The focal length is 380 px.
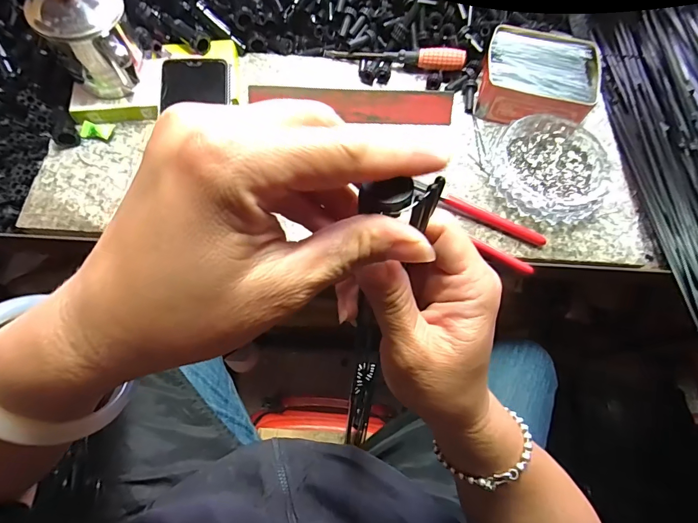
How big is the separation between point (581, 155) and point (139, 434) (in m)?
0.586

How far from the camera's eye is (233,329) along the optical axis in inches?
4.56

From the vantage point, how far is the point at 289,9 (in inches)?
18.48

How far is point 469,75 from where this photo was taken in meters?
0.466

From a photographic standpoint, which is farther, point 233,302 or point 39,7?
point 39,7

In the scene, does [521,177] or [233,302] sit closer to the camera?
[233,302]

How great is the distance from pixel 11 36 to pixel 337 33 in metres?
0.363

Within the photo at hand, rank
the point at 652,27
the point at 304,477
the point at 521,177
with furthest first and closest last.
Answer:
the point at 652,27
the point at 521,177
the point at 304,477

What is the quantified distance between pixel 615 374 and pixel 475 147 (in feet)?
2.961

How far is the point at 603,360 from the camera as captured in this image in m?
1.030

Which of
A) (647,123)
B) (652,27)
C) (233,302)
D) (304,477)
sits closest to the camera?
(233,302)

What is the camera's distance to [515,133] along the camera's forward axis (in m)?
0.425

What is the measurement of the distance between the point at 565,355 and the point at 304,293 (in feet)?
4.047

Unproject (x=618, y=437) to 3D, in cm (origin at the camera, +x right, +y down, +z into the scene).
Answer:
(72.6, 47.4, 102.8)

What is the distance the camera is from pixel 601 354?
1.033 m

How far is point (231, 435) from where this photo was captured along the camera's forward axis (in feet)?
1.503

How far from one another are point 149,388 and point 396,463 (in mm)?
311

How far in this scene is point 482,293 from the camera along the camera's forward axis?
0.560 ft

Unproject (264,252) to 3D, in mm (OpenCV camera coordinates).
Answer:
(-26, -3, 117)

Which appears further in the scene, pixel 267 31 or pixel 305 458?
pixel 267 31

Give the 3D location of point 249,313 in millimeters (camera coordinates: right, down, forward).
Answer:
(-30, 16, 116)

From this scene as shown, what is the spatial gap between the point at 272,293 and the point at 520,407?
1.476 feet

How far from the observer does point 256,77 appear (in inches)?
18.63
